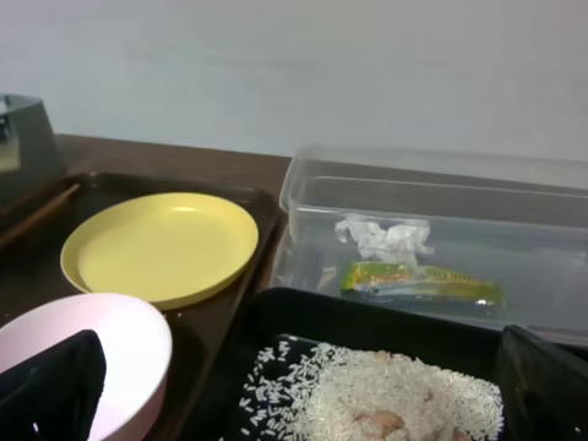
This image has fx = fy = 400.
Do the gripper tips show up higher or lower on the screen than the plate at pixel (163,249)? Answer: Lower
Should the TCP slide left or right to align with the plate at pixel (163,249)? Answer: Left
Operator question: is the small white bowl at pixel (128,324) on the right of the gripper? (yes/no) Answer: No
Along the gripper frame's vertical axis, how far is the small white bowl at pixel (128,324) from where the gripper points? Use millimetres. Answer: Down: 106 mm
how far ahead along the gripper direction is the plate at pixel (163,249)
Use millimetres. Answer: 280 mm
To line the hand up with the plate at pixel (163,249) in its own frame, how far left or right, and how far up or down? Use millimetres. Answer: Left: 132 mm and down: 124 mm
